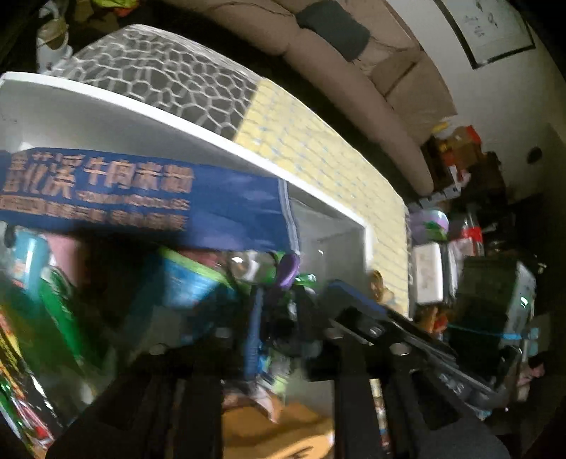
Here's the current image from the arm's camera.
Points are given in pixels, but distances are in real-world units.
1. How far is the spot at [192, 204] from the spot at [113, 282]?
My estimate is 75 millimeters.
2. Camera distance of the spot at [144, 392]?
It's roughly 45 millimeters from the lens.
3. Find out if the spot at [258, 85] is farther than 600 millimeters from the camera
No
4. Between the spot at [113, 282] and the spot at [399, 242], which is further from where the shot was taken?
The farther one is the spot at [399, 242].
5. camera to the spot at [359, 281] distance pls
I'd estimate 193 millimeters.
